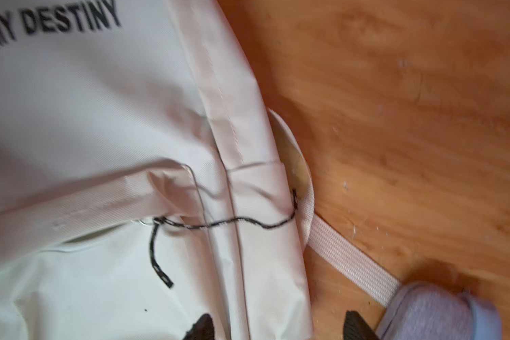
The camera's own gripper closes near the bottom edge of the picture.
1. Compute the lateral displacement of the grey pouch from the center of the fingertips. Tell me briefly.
Should be 12.1 centimeters right.
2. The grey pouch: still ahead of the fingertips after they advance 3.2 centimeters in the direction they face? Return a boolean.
true
